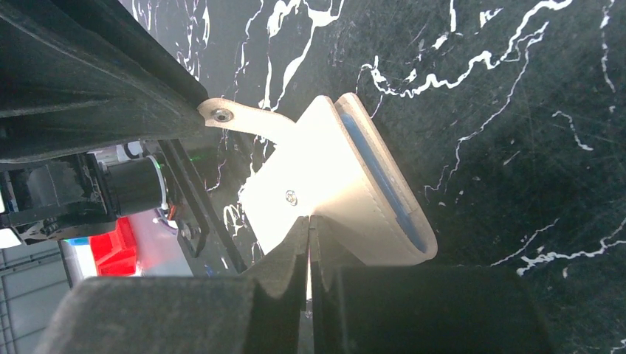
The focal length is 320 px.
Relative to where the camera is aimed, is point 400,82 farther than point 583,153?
Yes

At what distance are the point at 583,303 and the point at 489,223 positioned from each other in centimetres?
3.3

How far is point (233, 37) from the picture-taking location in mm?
205

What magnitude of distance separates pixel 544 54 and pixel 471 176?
0.134 ft

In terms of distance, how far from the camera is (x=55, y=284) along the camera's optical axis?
1.863 m

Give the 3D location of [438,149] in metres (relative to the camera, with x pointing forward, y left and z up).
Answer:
(0.116, -0.045, 0.011)

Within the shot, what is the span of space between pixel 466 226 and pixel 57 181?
0.340m

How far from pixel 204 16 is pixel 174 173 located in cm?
19.0

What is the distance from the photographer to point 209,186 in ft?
0.985

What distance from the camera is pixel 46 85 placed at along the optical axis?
113 mm

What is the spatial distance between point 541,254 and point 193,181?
12.48 inches

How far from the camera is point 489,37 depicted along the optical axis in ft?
0.310

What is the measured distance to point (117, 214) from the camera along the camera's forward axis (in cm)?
33.8

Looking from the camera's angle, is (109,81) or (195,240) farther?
(195,240)

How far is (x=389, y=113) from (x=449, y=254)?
0.060 meters

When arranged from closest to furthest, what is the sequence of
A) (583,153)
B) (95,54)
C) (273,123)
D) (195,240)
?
1. (583,153)
2. (95,54)
3. (273,123)
4. (195,240)

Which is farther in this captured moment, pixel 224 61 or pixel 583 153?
pixel 224 61

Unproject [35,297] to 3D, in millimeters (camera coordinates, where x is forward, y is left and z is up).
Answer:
(1791, 1575, -664)

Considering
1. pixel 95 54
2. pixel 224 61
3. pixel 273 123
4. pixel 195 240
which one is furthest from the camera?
pixel 195 240

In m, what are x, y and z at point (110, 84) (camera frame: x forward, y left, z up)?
(0.119, 0.076, 0.036)

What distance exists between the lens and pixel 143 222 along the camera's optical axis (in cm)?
59.6

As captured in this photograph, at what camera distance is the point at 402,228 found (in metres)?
0.123

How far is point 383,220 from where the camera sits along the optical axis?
0.401 ft
